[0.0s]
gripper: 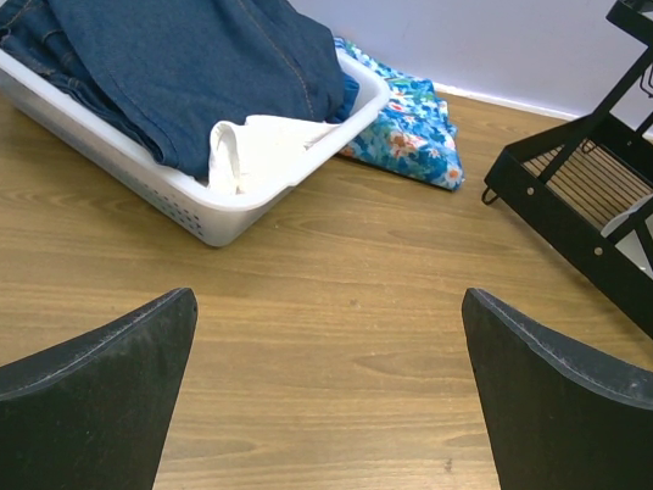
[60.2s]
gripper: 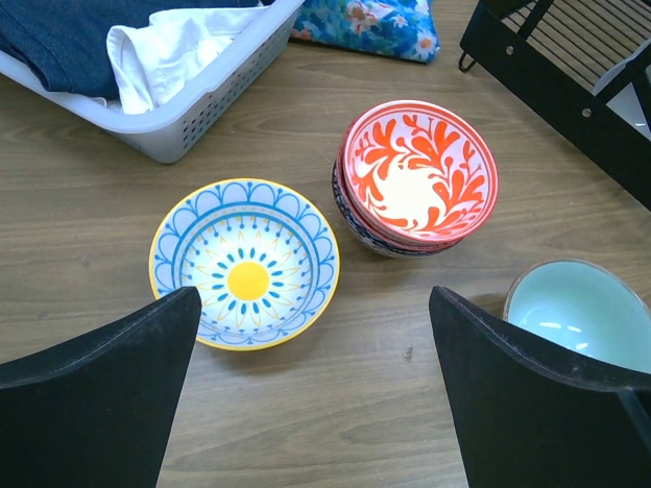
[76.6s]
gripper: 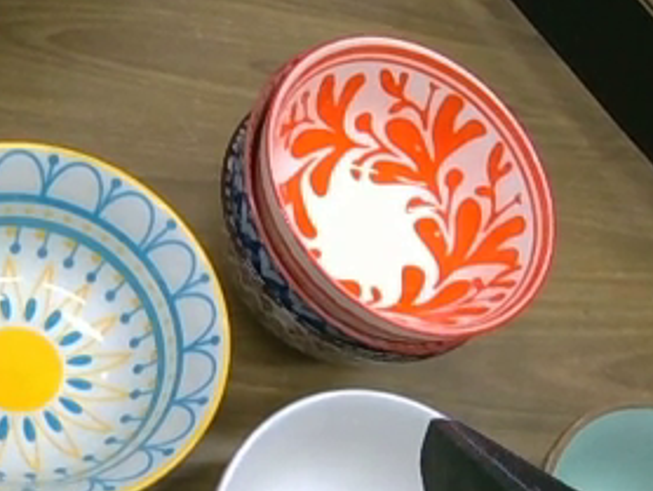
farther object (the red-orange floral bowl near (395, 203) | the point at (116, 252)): the red-orange floral bowl near (395, 203)
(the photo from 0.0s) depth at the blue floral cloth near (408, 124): 57.4 cm
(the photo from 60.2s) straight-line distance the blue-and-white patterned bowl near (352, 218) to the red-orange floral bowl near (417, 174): 8.0 cm
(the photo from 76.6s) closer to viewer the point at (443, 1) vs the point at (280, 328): the point at (280, 328)
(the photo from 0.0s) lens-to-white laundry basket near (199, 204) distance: 33.3 cm
